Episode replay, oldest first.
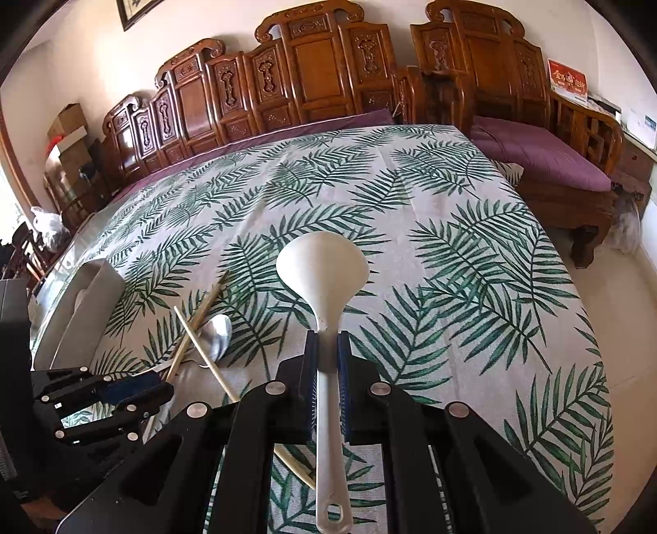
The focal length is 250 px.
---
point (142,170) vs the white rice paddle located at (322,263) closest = The white rice paddle located at (322,263)
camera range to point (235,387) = 16.7cm
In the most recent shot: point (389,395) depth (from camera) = 7.1cm
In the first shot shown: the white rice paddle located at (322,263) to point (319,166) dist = 30.1cm
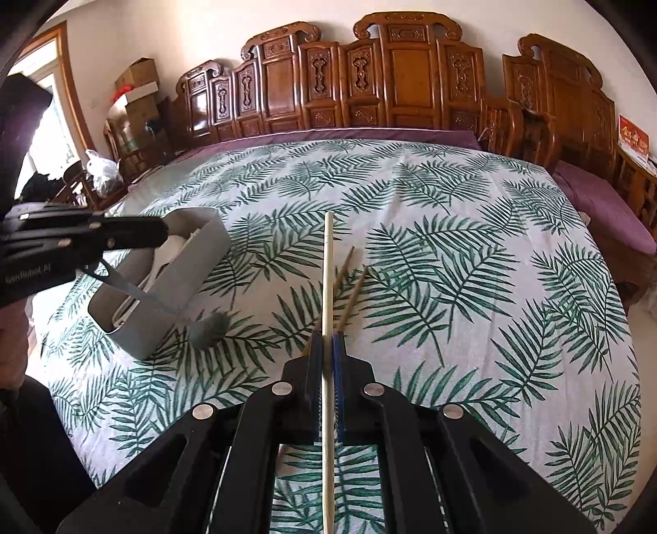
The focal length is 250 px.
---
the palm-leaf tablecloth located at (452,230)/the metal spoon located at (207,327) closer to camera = The metal spoon
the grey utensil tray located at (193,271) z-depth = 26.3cm
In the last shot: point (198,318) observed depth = 24.5cm
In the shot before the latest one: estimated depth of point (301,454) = 12.8cm
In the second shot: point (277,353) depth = 20.5cm
